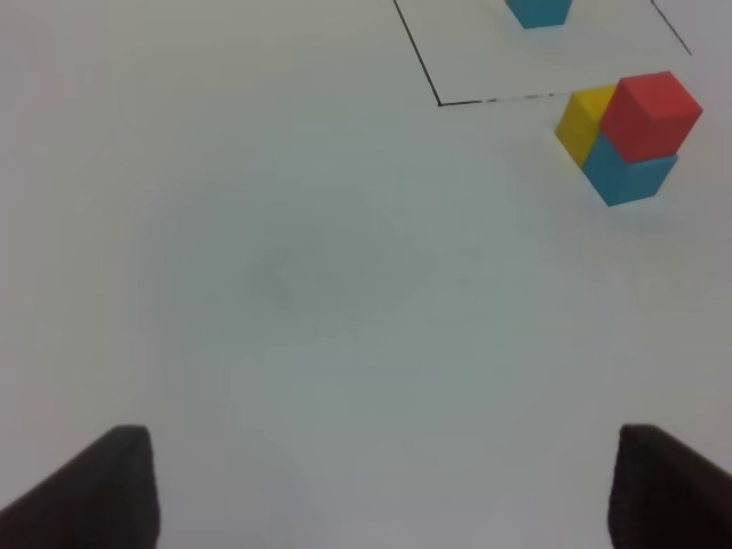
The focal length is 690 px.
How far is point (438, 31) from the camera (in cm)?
59.3
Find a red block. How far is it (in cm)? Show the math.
Location: (652, 113)
Opposite edges: (619, 82), (677, 150)
Size in pixels = sqrt((677 - 619)**2 + (150 - 82)**2) = 89 px
Actual size ~ 5.9 cm
Distance = focal length * actual size / size in pixels = 690 * 5.9 / 89 = 45.7 cm
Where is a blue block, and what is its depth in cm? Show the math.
Location: (621, 182)
Opposite edges: (586, 162), (660, 186)
Size in pixels = sqrt((660 - 586)**2 + (186 - 162)**2) = 78 px
Actual size ~ 5.2 cm
Distance = focal length * actual size / size in pixels = 690 * 5.2 / 78 = 46.0 cm
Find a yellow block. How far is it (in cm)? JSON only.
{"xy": [578, 130], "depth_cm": 49.5}
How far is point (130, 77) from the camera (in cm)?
53.0
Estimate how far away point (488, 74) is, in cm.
56.3
